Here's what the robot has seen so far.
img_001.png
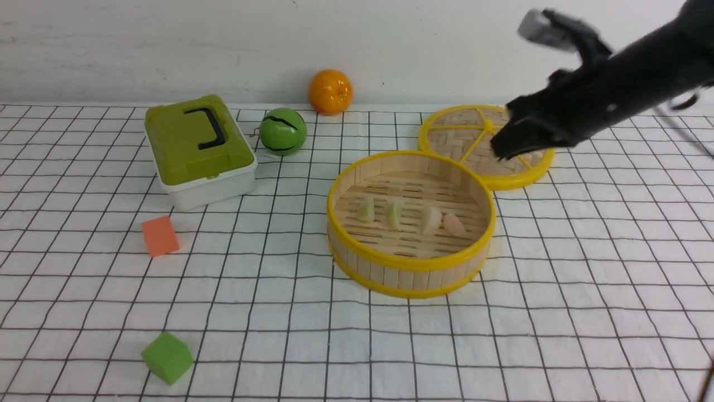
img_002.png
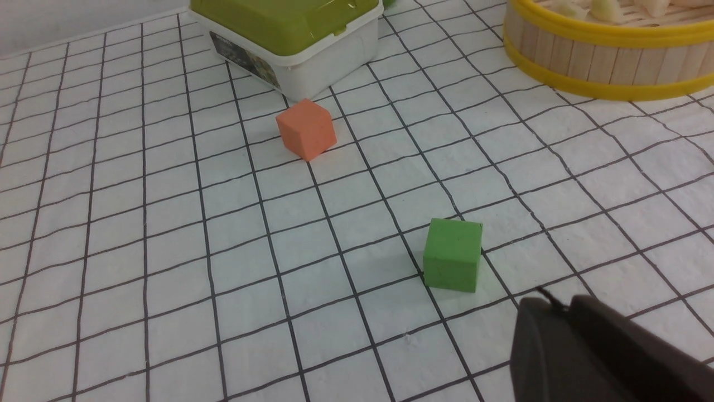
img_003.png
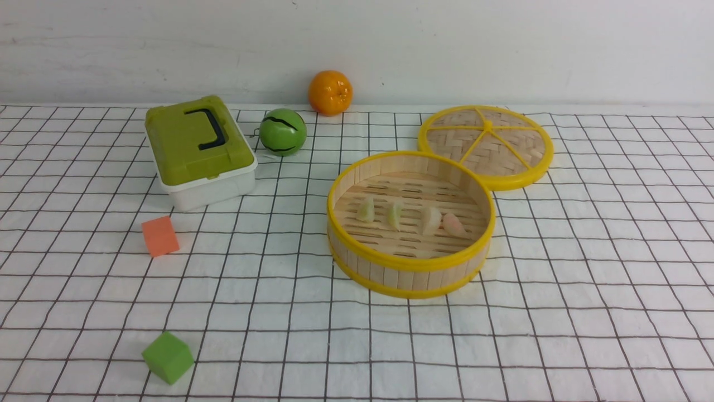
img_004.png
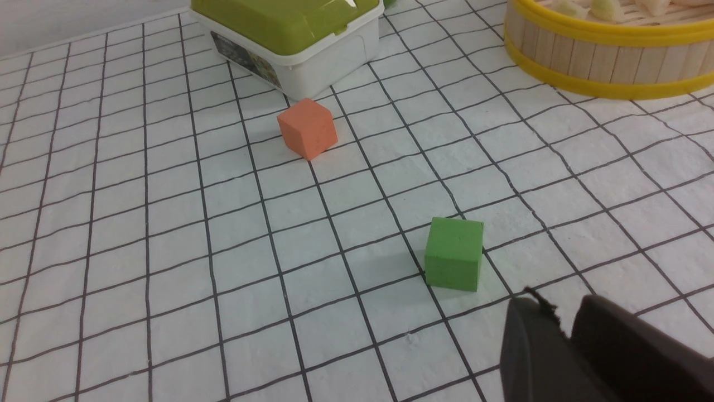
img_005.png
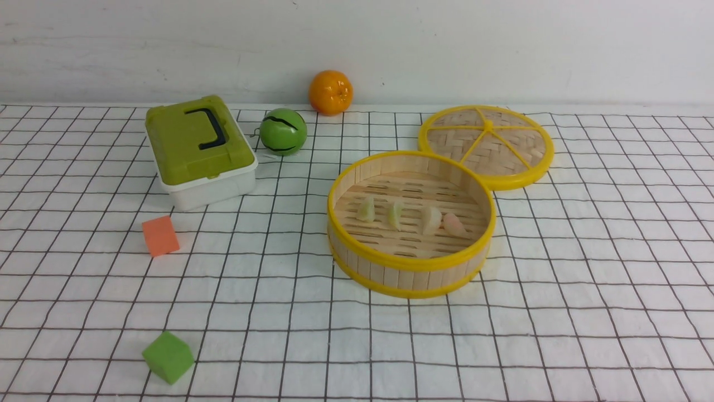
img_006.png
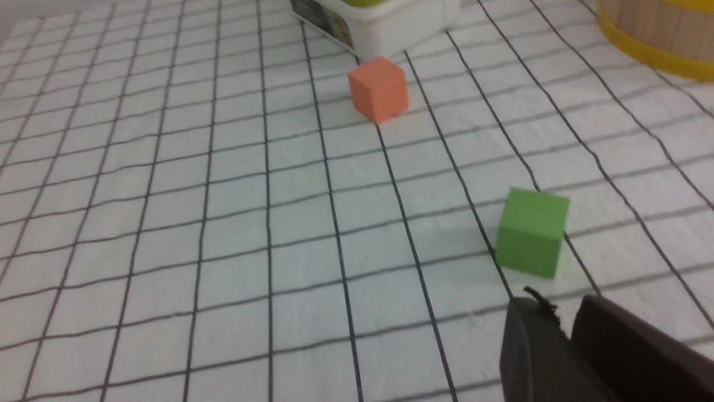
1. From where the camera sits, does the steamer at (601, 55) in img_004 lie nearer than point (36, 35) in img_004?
Yep
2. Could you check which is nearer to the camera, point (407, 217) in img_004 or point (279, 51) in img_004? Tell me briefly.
Point (407, 217) in img_004, it seems.
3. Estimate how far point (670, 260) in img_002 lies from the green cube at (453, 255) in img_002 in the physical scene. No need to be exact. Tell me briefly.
~16 centimeters
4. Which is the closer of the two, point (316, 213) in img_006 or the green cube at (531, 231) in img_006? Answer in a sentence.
The green cube at (531, 231) in img_006 is the nearer one.
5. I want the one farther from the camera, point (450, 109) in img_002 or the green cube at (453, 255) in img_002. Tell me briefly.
Probably point (450, 109) in img_002.
